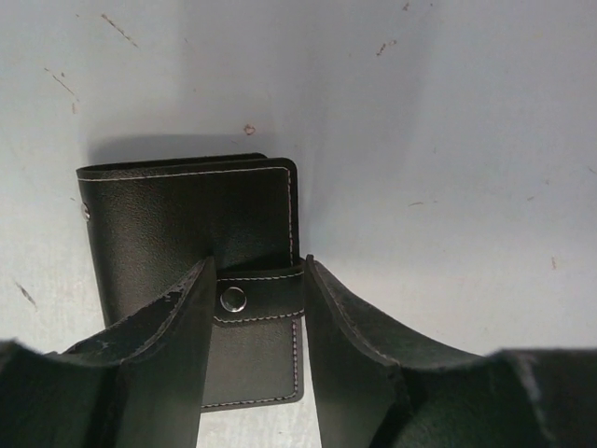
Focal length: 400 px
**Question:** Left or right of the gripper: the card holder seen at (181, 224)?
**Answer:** Left

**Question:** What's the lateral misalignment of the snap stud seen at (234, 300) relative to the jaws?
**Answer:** Left 0.9 centimeters

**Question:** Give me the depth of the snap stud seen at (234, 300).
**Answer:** 15.4 centimeters

